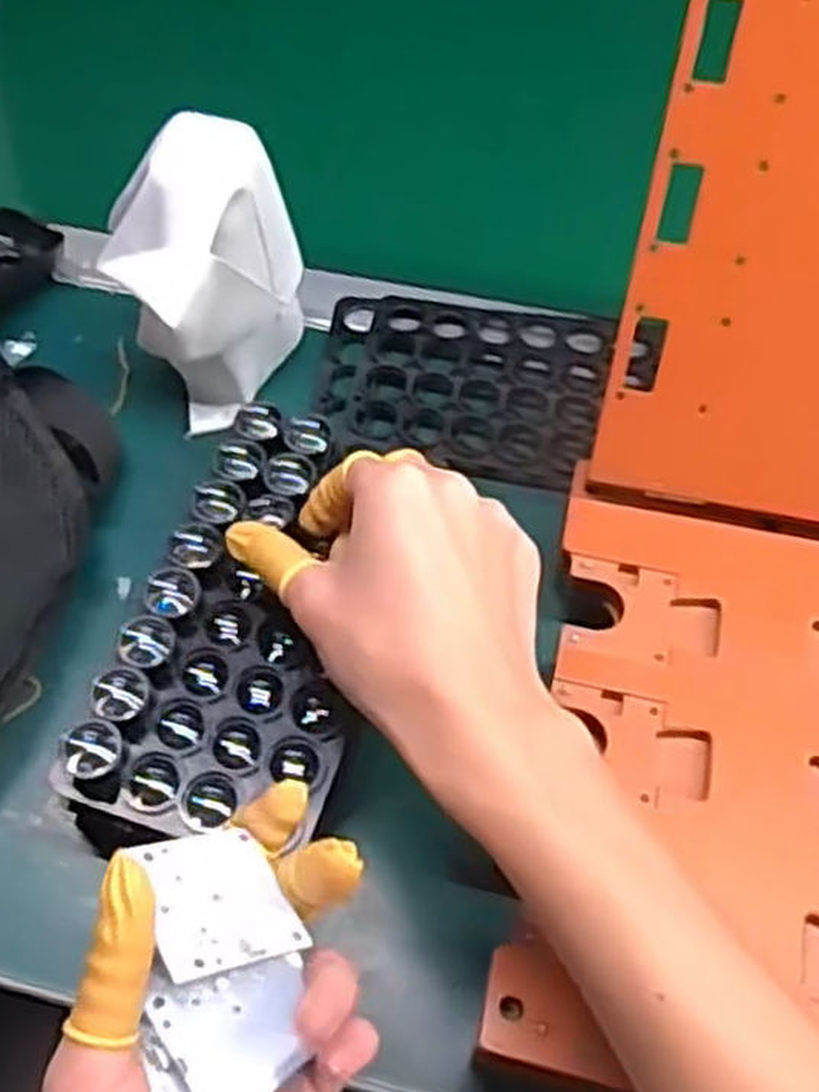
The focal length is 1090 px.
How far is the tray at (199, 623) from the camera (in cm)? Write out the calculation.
Edges: (305, 417), (305, 840)
Physical size ≈ 17.0 cm
Apparent size = 840 − 417 = 423 px
Distance = focal length × physical size / apparent size = 1090 × 17.0 / 423 = 43.8 cm
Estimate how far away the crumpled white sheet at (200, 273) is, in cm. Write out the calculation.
Edges: (200, 113), (200, 435)
Physical size ≈ 15.2 cm
Apparent size = 435 − 113 = 322 px
Distance = focal length × physical size / apparent size = 1090 × 15.2 / 322 = 51.5 cm
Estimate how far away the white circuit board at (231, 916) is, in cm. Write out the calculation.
Edges: (156, 958), (301, 919)
Physical size ≈ 4.4 cm
Apparent size = √((301 − 156)² + (958 − 919)²) = 150 px
Distance = focal length × physical size / apparent size = 1090 × 4.4 / 150 = 32.0 cm
